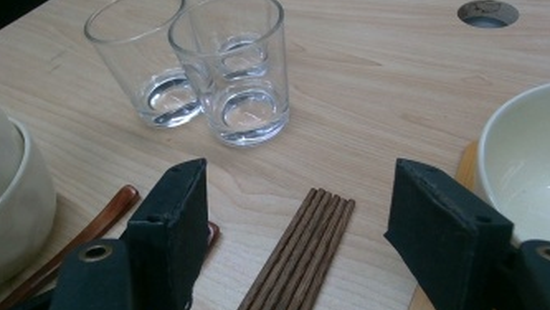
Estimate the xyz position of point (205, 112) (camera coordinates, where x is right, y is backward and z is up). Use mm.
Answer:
(-49, -252, 29)

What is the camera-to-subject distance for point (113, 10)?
0.885 ft

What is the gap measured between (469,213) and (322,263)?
13.5 cm

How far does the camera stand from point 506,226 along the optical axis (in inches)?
2.64

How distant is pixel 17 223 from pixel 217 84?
136 mm

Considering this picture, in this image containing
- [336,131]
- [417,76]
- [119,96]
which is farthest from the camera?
[119,96]

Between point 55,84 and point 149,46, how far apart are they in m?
0.19

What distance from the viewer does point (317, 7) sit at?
38.4 cm

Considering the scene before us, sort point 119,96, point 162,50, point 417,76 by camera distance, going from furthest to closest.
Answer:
point 119,96, point 417,76, point 162,50

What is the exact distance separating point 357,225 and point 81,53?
0.36 meters

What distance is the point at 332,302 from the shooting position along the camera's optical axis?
0.608 ft

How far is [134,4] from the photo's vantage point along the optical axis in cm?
27.6

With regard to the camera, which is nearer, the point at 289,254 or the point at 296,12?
the point at 289,254

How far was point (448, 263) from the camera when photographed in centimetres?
7.6

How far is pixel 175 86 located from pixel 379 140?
15.3 centimetres

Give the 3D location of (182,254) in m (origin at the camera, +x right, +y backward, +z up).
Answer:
(-0.018, -0.070, -0.020)

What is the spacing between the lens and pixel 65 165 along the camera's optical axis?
28.3cm

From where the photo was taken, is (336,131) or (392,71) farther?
(392,71)

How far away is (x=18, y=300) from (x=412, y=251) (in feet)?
0.76

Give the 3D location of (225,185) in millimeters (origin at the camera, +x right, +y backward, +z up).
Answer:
(-34, -246, -21)

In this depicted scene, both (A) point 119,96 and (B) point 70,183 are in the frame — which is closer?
(B) point 70,183

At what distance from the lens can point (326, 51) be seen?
1.080 feet

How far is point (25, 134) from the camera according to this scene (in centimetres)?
21.1
